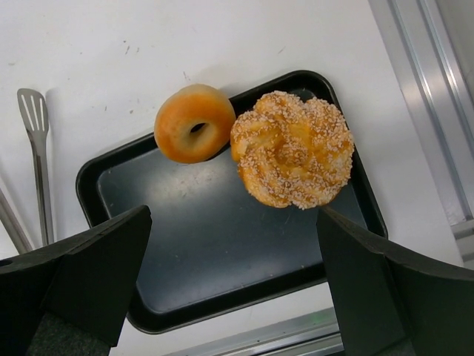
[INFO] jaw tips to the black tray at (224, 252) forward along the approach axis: 8 cm
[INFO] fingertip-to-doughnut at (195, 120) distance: 17 cm
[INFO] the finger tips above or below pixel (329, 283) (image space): above
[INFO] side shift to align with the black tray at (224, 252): 2 cm to the left
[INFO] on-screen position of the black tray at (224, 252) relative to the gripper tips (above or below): below
